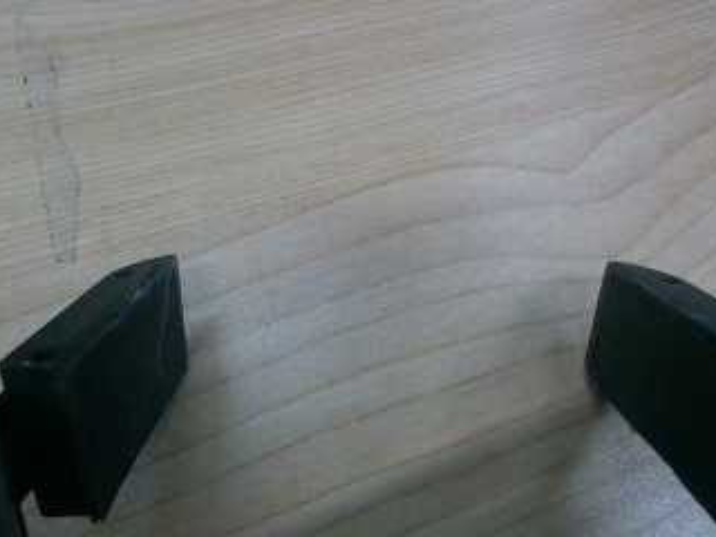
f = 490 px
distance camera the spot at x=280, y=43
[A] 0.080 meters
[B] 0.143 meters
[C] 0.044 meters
B
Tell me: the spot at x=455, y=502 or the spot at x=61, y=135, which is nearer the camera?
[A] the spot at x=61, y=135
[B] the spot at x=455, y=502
B
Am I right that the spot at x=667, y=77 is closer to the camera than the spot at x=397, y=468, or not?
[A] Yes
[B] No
B
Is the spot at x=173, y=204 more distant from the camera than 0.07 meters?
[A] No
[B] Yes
B
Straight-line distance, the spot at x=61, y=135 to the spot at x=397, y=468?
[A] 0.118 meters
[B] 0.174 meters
A
